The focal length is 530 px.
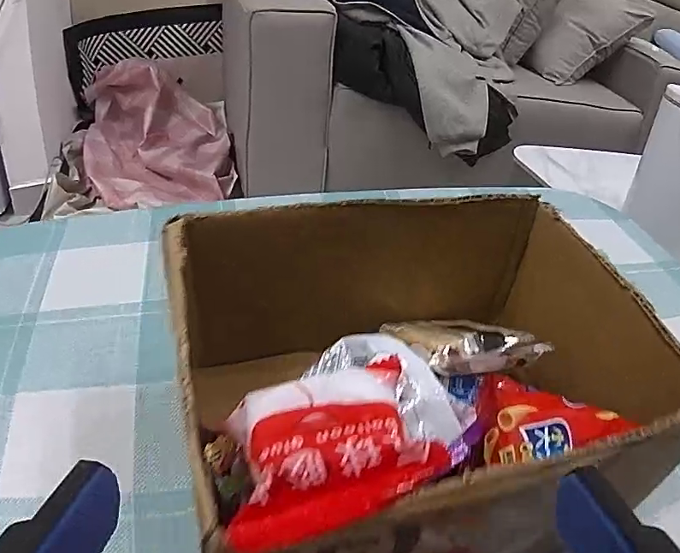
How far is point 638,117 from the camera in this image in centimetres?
136.5

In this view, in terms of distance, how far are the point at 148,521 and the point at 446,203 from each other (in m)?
0.209

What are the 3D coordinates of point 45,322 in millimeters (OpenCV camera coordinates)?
(-198, 28, 314)

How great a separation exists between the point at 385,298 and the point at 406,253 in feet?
0.097

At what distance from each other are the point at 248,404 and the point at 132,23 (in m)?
1.739

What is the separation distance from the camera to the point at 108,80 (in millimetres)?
1487

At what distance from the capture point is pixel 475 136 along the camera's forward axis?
114.9 cm

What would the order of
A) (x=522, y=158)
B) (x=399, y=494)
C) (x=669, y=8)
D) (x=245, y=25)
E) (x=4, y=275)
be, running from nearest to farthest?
(x=399, y=494) → (x=4, y=275) → (x=522, y=158) → (x=245, y=25) → (x=669, y=8)

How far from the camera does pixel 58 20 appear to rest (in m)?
1.290

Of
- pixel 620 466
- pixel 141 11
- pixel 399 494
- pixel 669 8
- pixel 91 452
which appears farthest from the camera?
pixel 669 8

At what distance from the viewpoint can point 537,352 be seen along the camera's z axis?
0.800 ft

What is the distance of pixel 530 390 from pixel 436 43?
1.148m

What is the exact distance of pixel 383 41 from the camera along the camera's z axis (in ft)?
3.557

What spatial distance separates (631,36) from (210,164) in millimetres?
1350

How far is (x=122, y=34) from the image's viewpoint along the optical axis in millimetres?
1509

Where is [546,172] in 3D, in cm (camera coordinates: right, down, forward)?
(33.8, -17.5, 81.0)

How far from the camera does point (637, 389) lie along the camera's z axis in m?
0.209

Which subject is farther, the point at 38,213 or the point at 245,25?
the point at 38,213

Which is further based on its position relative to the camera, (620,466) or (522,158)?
(522,158)

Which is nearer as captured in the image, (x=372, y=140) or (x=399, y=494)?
(x=399, y=494)

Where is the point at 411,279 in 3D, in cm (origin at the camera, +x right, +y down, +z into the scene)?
(3.8, 0.1, 27.7)

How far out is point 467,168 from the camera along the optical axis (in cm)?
126.1

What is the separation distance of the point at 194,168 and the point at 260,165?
25.0 centimetres
